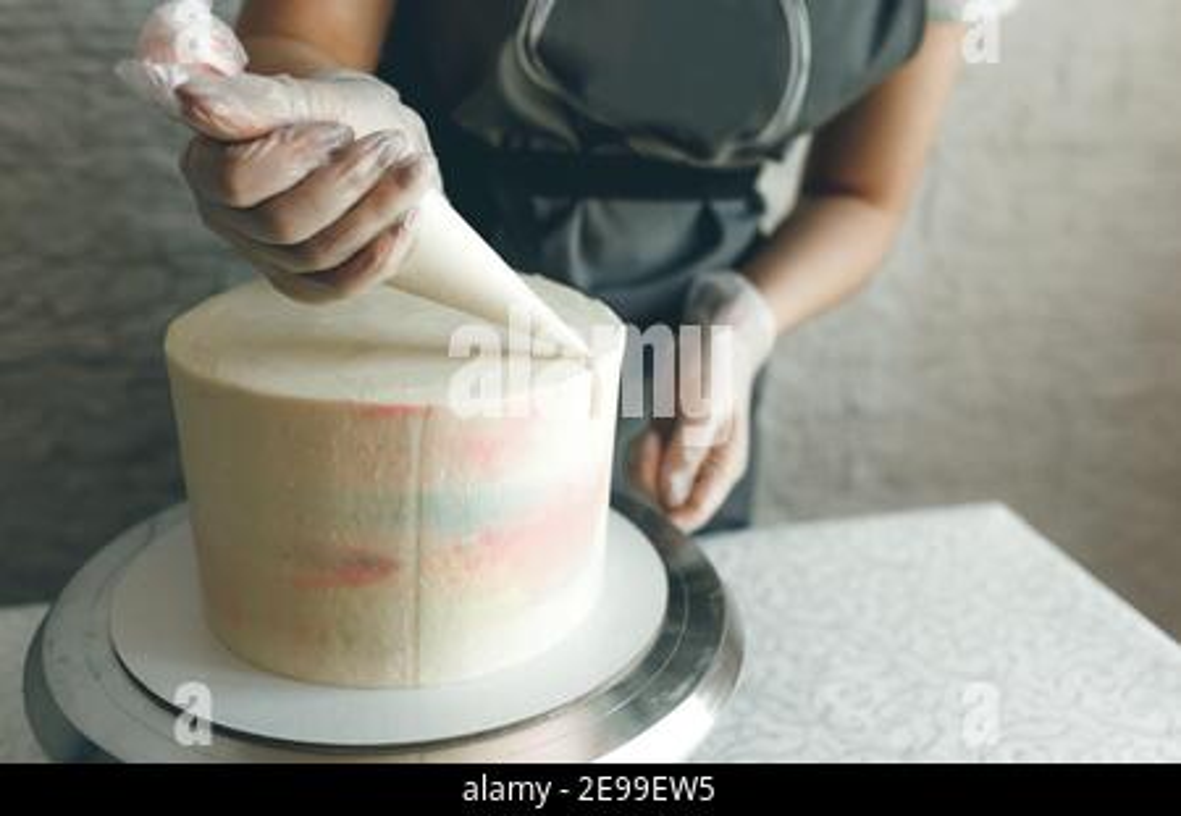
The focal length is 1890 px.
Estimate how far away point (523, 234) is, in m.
1.049
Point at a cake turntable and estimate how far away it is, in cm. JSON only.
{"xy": [534, 712], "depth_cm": 81.0}
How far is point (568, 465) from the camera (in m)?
0.832
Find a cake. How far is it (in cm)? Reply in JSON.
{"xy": [392, 484], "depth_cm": 79.6}
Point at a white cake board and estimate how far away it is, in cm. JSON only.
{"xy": [379, 717], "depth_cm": 80.5}
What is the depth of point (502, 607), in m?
0.836
